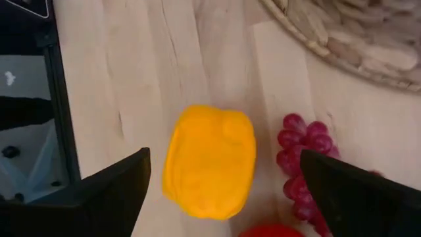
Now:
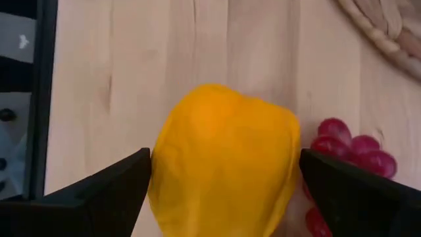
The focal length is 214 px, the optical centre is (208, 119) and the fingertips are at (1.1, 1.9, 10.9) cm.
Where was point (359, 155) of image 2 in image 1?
[311, 138]
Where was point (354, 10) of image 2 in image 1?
[293, 28]
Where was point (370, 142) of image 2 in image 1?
[320, 126]
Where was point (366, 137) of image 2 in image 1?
[316, 123]
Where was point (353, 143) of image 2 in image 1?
[307, 130]
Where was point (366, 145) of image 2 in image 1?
[316, 129]
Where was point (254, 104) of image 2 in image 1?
[229, 115]
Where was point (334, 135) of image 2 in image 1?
[293, 127]
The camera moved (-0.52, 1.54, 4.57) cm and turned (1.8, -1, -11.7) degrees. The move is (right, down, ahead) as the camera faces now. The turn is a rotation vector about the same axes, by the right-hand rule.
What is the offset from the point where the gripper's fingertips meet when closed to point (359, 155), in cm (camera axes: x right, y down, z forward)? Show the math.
Same point in image 1: (311, 138)
Lens distortion: small
Without the rotation = (311, 138) rotated by (-1.8, 1, 11.7) degrees = (309, 166)
Shift in x = 309 - 359 = -50 px
Pixels from centre = 309 - 208 = 101 px
Depth = (focal length × move right - pixels from centre × move ahead) / shift = (214 × (-0.52) - 101 × 4.57) / (-50) = (-111.28 - 461.57) / (-50) = -572.85 / (-50) = 11.5 cm
Right of the camera = (x - centre x) × depth / focal length = (359 - 208) × 11.5 / 214 = 8.1 cm
Down from the camera = (y - centre y) × depth / focal length = (155 - 119) × 11.5 / 214 = 1.9 cm
From the fingertips = (right, down, depth) - fingertips = (8.1, 1.9, 11.5) - (1.1, 1.9, 10.9) = (7.0, 0.0, 0.6) cm
Between the fingers? no
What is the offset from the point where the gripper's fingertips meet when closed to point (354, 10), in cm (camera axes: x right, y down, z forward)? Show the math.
Same point in image 1: (293, 28)
Lens distortion: small
Without the rotation = (293, 28) rotated by (-1.8, 1, 11.7) degrees = (312, 54)
Shift in y = 54 - 10 = 44 px
Pixels from centre = 54 - 119 = -65 px
Depth = (focal length × move down - pixels from centre × move ahead) / shift = (214 × 1.54 - (-65) × 4.57) / 44 = (329.56 - (-297.05)) / 44 = 626.61 / 44 = 14.2 cm
Right of the camera ≈ 9.8 cm
Down from the camera ≈ -7.4 cm
From the fingertips = (right, down, depth) - fingertips = (9.8, -7.4, 14.2) - (1.1, 1.9, 10.9) = (8.7, -9.3, 3.3) cm
Between the fingers? no
